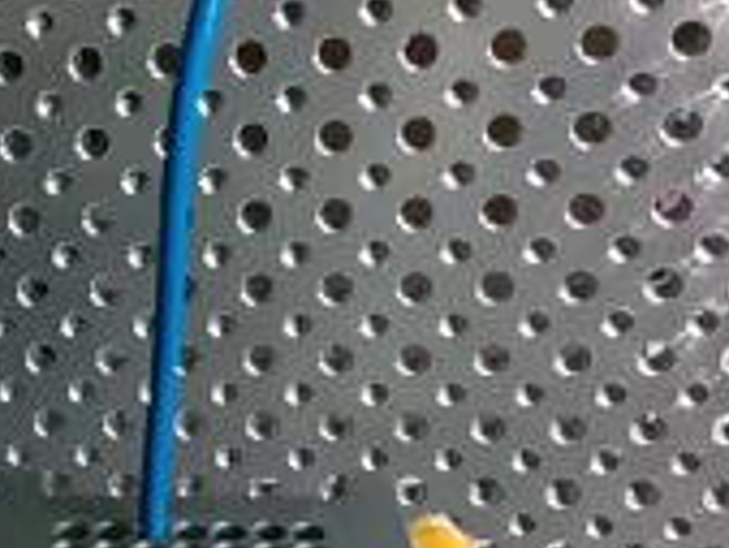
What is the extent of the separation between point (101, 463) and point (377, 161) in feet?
0.377

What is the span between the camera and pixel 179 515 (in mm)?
125

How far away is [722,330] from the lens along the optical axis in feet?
1.116

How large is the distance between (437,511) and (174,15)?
0.151 meters

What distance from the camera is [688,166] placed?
325 mm

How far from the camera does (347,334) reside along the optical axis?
34.0 cm

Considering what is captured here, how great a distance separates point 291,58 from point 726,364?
13.5 centimetres

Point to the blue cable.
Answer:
(183,204)

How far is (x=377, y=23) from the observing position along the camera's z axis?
31.3cm

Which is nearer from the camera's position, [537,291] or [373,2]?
[373,2]

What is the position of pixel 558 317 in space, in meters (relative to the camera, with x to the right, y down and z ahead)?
(0.048, 0.011, 0.339)

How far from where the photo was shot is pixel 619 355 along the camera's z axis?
1.125ft

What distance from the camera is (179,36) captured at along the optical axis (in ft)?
1.023

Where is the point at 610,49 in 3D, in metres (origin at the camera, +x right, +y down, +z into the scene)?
(0.056, -0.051, 0.317)

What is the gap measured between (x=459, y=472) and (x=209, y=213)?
9.8 cm

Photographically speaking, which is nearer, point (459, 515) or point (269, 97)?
point (269, 97)

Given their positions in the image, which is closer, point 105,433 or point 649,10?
point 649,10

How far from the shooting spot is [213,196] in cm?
32.7
